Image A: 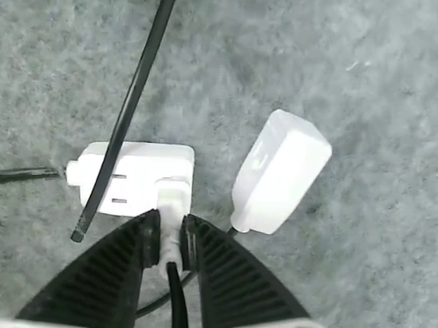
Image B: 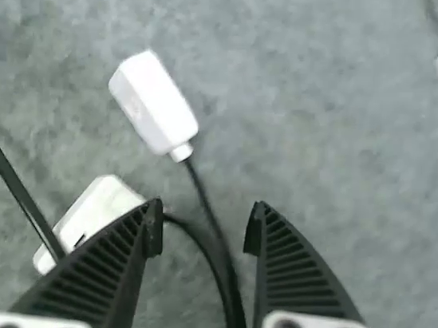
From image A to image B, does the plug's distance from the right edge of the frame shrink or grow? grow
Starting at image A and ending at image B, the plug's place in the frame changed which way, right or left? left
